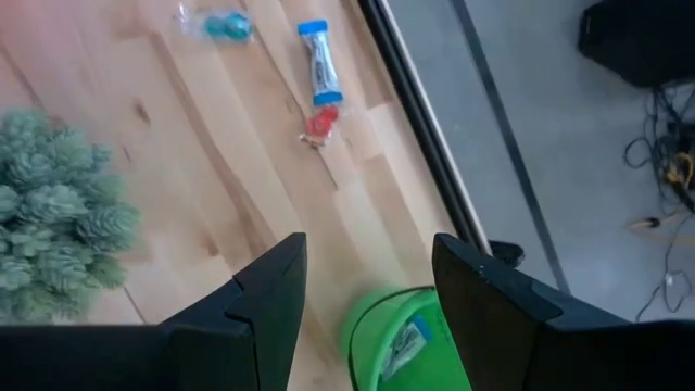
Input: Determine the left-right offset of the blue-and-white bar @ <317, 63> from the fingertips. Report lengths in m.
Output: About 0.042 m left.
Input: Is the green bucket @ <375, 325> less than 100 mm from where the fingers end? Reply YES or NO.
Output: NO
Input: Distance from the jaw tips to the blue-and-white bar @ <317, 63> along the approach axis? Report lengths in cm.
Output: Looks like 31.4 cm.
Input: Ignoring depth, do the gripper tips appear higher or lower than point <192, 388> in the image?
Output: In the image, the gripper tips appear higher than point <192, 388>.
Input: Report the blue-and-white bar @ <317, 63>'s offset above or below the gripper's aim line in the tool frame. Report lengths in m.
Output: Move the gripper 0.053 m up.
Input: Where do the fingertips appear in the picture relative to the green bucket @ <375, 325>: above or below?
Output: The fingertips appear above the green bucket @ <375, 325> in the picture.
